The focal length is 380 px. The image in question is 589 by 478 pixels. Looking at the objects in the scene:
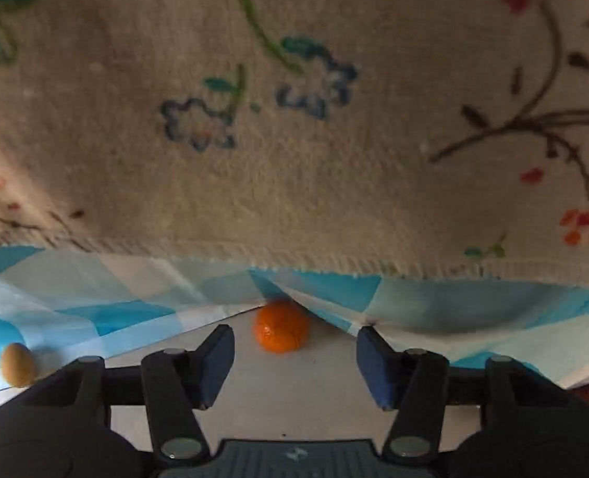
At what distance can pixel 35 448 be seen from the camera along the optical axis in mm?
47

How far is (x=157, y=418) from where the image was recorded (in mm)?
63

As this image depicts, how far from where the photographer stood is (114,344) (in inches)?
8.47

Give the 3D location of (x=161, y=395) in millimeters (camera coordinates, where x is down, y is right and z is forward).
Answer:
(32, -27, 72)

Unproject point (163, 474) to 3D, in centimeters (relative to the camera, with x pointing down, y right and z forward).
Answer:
(3.5, -2.0, 4.8)

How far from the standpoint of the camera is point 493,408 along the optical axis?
65 millimetres

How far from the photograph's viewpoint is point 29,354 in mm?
199

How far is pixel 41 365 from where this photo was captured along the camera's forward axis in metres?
0.204

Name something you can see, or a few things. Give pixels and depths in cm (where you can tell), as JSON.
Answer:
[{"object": "small orange mandarin", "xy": [283, 326]}, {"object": "small tan oval fruit", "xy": [18, 364], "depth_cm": 18.7}, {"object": "hanging cloth hem", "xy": [301, 262]}, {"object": "blue-and-white checked plastic sheet", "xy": [93, 299]}]

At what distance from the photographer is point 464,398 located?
0.270 feet

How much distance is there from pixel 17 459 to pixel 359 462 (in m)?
0.055

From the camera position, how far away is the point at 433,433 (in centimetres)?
5.8

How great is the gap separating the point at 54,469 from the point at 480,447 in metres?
0.068

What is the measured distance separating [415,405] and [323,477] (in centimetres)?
2.8
